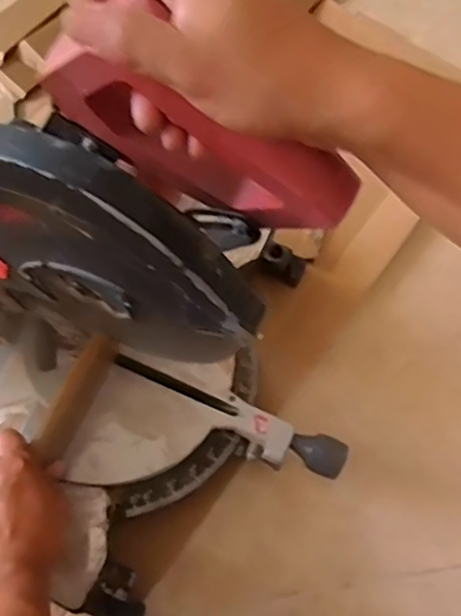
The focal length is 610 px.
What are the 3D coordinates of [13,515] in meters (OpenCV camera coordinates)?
(-0.162, 0.155, 0.431)

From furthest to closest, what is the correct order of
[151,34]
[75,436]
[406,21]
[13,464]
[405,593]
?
[406,21]
[405,593]
[75,436]
[13,464]
[151,34]

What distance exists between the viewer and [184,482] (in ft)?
1.896

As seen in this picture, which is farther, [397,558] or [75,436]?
[397,558]

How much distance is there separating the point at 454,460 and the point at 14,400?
457 mm

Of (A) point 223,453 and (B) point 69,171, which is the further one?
(A) point 223,453

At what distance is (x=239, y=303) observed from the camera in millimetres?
350

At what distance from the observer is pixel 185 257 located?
1.063 feet

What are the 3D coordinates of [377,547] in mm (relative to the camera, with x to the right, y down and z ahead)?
(150, 247, 622)

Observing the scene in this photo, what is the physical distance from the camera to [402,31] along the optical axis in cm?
89.5

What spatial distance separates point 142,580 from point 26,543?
199mm

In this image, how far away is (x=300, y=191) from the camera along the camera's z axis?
1.121ft

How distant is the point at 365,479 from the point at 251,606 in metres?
0.175

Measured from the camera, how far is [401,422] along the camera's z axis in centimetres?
65.9

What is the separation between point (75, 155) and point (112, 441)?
328mm

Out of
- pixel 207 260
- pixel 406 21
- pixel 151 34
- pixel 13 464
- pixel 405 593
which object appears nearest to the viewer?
pixel 151 34

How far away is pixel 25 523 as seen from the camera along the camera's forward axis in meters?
0.430

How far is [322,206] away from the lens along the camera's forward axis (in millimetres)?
347

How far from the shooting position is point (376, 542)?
2.045ft

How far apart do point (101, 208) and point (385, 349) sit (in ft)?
1.506

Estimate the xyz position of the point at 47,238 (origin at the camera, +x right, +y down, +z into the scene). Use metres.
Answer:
(-0.113, -0.042, 0.368)

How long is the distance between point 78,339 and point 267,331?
217mm
